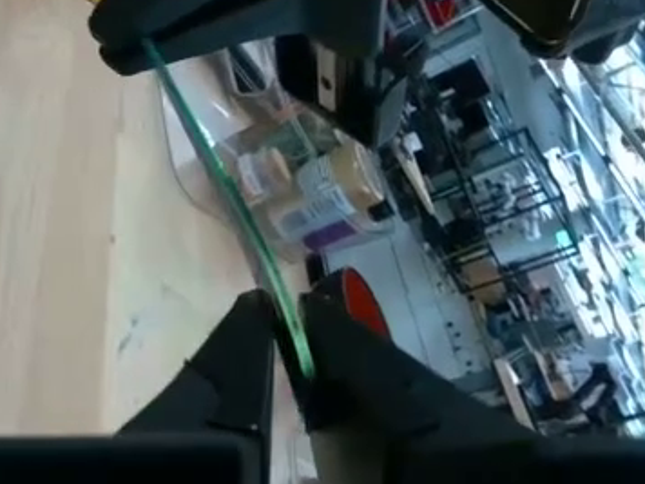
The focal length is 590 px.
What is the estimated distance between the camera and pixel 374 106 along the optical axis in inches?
8.50

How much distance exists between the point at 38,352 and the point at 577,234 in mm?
4674

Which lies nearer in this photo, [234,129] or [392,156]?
[234,129]

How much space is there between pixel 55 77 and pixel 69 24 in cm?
6.2

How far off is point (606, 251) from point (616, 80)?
4.174 feet

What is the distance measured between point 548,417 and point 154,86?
278.4 cm

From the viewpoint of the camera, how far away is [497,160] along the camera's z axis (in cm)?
454.3

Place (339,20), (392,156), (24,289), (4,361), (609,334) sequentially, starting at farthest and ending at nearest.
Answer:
(609,334) > (392,156) > (24,289) > (4,361) > (339,20)

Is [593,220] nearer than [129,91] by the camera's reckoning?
No

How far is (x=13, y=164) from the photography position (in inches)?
10.78

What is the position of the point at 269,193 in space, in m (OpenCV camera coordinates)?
(-0.046, -0.041, 0.487)

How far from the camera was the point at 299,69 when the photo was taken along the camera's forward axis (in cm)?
24.1

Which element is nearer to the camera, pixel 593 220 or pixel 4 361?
pixel 4 361

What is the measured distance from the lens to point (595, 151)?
4.554m

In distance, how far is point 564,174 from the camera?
4557 mm

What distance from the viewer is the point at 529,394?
9.486 feet

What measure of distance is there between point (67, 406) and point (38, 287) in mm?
57

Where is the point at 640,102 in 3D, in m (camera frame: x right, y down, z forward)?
(2.229, -1.005, 4.529)

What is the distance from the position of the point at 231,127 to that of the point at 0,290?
1.231ft

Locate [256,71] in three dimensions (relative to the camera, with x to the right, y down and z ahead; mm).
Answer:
(-51, -130, 437)

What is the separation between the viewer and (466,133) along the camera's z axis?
454.4 cm

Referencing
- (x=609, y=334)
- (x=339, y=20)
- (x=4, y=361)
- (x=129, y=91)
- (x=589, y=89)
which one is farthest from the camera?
(x=589, y=89)

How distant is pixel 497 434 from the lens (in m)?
0.061
